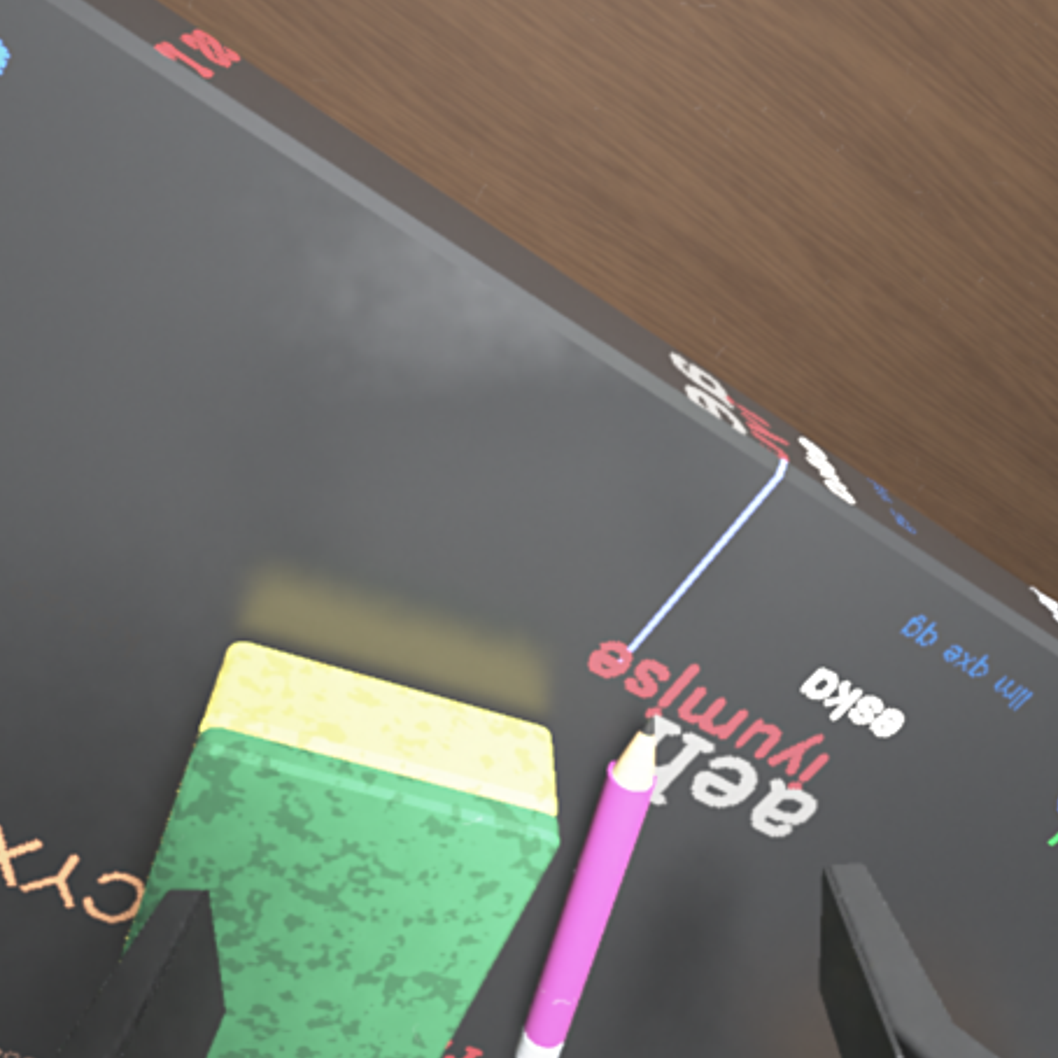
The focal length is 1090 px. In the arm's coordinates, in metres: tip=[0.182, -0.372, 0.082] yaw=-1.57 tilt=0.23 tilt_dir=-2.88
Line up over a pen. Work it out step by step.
Pen: at (588, 903)
Spot straight below the gripper: (515, 837)
Gap right in the image ≈ 0.012 m
Gap up in the image ≈ -0.037 m
Image right, in the arm's axes = (cos(yaw), sin(yaw)) = (cos(-1.57), sin(-1.57)) = (0.001, -1.000)
Image up, in the arm's axes = (-sin(yaw), cos(yaw)) = (1.000, 0.001)
Move = gap right × image right + gap up × image up = 0.012 × (0.001, -1.000) + (-0.037) × (1.000, 0.001) = (-0.037, -0.012) m
Target = tip + move = (0.182, -0.372) + (-0.037, -0.012) = (0.145, -0.384) m
Distance to move = √((-0.037)² + (-0.012)²) = 0.039 m
Lined up before moving (within 0.02 m)? 0.039 ≥ 0.02, so no
